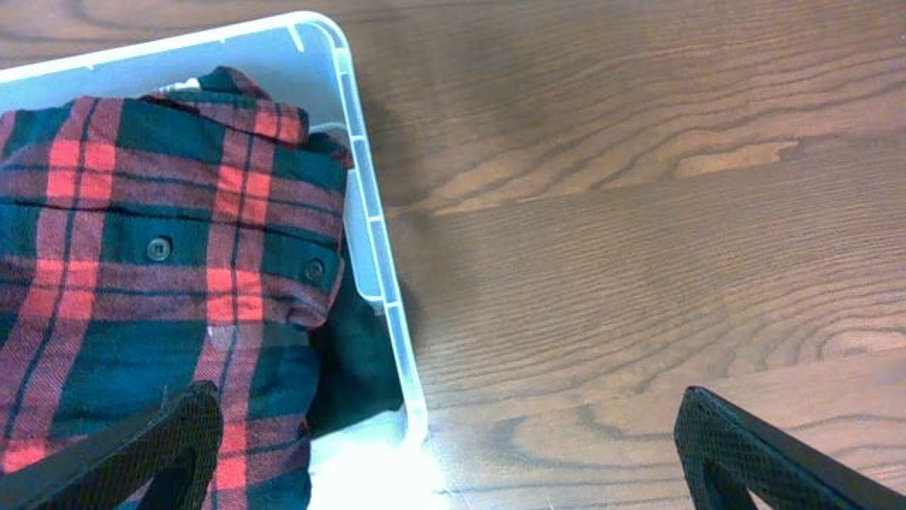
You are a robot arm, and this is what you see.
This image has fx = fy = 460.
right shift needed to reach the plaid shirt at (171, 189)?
no
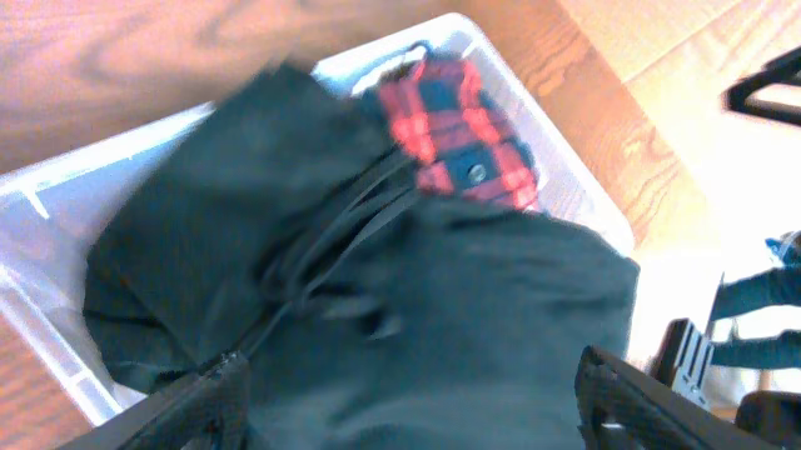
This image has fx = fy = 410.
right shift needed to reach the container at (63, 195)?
no
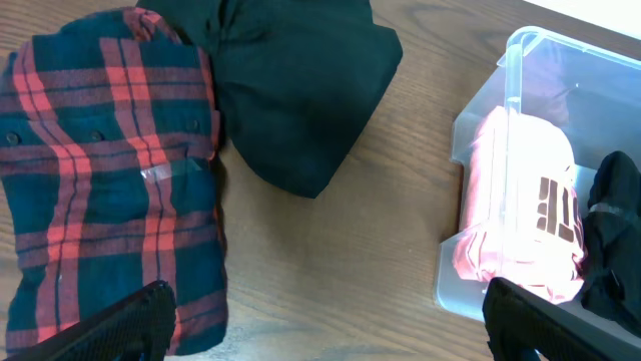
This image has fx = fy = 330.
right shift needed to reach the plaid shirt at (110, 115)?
no
